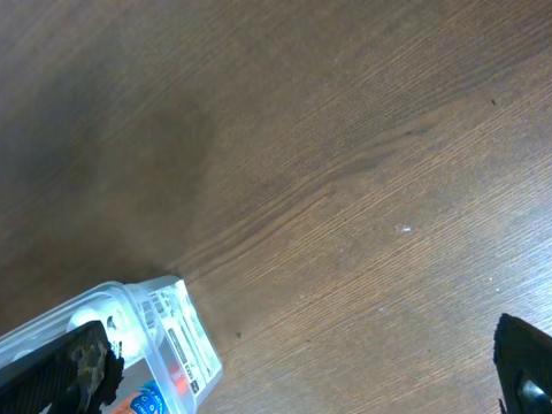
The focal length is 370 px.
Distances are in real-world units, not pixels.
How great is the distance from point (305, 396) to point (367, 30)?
332 mm

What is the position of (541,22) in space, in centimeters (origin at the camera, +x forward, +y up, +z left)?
(28.4, 14.6, -20.9)

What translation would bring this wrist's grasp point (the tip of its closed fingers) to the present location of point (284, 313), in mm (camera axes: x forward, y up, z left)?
(250, -64, -5)

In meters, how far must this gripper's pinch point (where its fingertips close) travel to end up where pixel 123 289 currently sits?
0.22

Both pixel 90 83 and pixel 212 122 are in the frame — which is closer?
pixel 212 122

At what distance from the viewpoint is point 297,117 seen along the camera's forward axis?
337mm

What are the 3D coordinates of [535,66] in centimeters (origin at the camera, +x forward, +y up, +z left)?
(28.6, 11.2, -20.5)

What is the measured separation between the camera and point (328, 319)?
0.33m

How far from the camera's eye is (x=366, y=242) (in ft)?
1.06

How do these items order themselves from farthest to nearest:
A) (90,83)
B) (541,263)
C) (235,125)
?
(90,83) > (235,125) > (541,263)

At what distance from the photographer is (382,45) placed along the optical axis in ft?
1.04

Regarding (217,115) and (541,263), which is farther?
(217,115)

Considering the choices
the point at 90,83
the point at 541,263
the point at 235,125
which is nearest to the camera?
the point at 541,263

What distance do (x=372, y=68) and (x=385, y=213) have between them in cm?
12.6

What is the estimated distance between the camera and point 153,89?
37.5cm

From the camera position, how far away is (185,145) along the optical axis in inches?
14.47

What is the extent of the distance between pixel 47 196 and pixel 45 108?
9.5 centimetres

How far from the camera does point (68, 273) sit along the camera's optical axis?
408mm

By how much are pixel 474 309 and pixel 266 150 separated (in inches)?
8.87

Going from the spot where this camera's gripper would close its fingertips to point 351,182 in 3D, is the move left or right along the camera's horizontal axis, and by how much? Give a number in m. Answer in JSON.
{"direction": "right", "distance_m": 0.063}

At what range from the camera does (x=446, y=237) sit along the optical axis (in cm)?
30.6

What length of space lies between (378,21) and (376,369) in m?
0.30

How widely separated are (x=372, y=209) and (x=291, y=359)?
15.6 cm

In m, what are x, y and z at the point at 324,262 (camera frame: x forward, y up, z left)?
(0.334, -0.050, -0.044)

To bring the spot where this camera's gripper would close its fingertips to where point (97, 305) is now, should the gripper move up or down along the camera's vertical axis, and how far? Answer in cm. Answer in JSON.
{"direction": "down", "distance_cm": 4.0}

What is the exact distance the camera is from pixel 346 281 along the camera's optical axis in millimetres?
329

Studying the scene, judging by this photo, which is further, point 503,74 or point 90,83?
point 90,83
